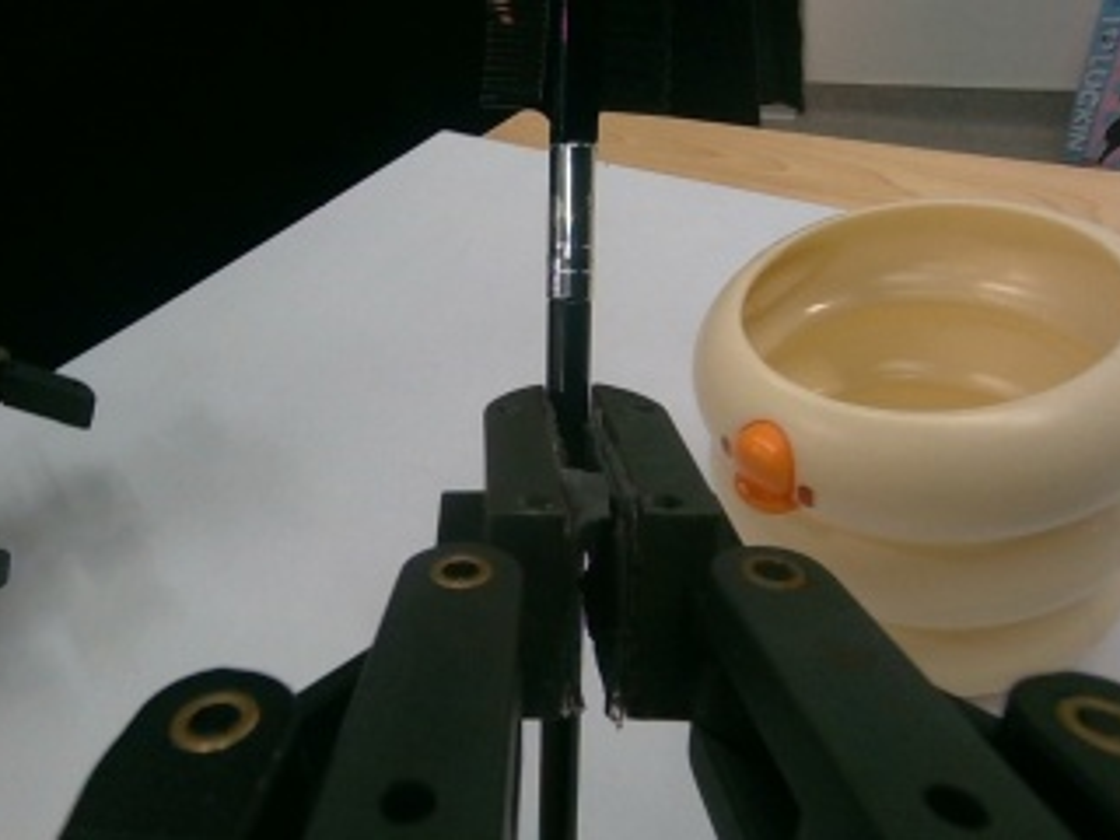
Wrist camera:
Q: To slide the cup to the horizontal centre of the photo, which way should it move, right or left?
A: left
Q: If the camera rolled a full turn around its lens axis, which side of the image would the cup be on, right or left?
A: right
